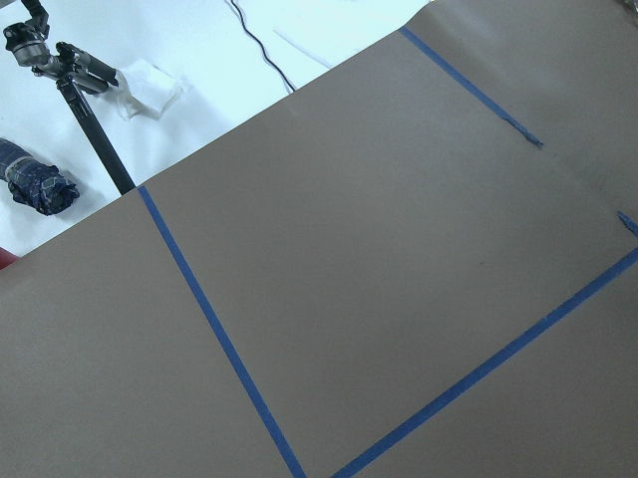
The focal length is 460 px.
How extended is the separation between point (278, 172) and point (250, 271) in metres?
0.126

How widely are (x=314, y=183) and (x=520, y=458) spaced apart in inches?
13.26

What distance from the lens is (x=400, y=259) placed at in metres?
0.480

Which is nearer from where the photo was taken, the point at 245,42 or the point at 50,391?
the point at 50,391

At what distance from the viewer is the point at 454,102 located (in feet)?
1.821

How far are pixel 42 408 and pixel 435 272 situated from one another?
1.374ft

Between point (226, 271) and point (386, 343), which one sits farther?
point (226, 271)

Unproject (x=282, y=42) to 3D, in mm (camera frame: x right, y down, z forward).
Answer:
(-63, -340, 789)

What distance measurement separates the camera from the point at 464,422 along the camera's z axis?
40.7cm

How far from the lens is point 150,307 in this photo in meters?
0.495

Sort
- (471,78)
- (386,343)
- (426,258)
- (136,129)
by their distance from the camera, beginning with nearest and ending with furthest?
(386,343)
(426,258)
(471,78)
(136,129)

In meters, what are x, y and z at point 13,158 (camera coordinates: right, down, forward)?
(-0.459, -0.125, 0.693)

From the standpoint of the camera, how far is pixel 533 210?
483 mm

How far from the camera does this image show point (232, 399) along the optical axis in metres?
0.443

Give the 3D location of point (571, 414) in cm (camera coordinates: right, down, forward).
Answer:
(21.7, 14.9, 39.8)

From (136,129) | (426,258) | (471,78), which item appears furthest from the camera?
(136,129)

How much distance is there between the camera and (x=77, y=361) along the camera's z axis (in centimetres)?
48.0

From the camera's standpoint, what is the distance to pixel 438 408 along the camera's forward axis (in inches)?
16.33

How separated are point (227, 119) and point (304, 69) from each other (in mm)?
152

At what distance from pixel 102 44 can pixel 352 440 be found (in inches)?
31.79

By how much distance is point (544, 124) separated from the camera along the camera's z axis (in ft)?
1.721

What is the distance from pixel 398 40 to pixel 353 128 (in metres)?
0.152

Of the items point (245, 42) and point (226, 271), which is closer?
point (226, 271)
